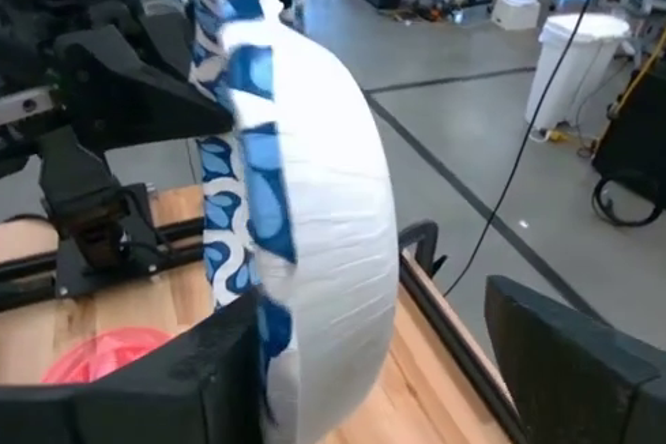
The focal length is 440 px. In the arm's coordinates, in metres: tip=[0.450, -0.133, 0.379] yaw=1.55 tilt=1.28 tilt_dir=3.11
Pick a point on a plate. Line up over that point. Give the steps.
Plate: pixel (312, 202)
Where the gripper would land: below the image
Offset right in the image ≈ -0.019 m
Offset up in the image ≈ -0.014 m (measured in the arm's xy plane; from this camera angle, the point appears above the landing spot)
Image right, in the arm's axes = (cos(yaw), sin(yaw)) = (cos(1.55), sin(1.55)) = (0.021, 1.000)
Image up, in the arm's axes = (-sin(yaw), cos(yaw)) = (-1.000, 0.021)
Move = offset right · image right + offset up · image up = -0.019 · (0.021, 1.000) + (-0.014) · (-1.000, 0.021) = (0.014, -0.019) m
New position = tip + move = (0.450, -0.133) + (0.014, -0.019) = (0.464, -0.152) m
Length of the move = √(0.014² + (-0.019)²) = 0.024 m
Lined up to begin with (within 0.02 m)? 0.024 ≥ 0.02, so no
